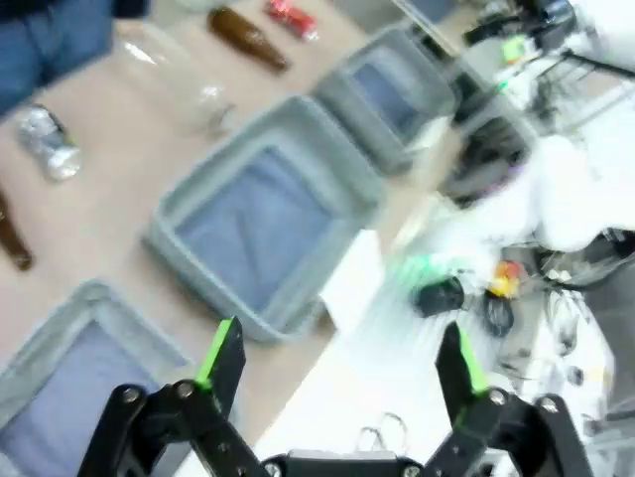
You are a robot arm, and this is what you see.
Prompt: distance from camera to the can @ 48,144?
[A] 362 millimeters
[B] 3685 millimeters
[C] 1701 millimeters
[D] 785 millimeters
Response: [A] 362 millimeters

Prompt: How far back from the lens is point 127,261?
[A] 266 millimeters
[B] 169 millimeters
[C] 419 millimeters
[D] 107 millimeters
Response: [C] 419 millimeters

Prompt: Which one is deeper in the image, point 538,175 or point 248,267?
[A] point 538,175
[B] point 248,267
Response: [A] point 538,175

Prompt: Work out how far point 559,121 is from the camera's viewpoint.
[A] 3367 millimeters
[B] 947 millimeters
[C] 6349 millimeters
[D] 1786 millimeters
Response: [D] 1786 millimeters

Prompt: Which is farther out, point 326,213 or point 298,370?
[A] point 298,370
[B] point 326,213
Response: [B] point 326,213

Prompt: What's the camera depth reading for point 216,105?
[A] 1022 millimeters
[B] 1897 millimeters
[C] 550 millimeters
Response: [C] 550 millimeters

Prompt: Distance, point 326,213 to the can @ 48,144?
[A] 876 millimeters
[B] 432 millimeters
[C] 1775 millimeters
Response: [B] 432 millimeters

